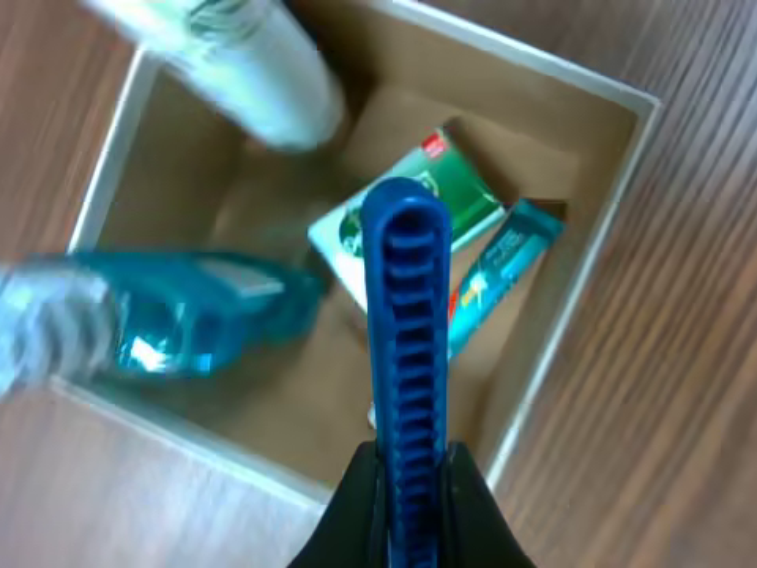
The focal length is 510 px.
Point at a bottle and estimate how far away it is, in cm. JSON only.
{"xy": [150, 316], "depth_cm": 16.2}
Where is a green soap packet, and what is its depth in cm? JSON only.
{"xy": [434, 164], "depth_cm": 25.7}
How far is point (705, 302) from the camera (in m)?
0.275
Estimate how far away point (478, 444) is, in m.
0.268
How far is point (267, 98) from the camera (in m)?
0.189
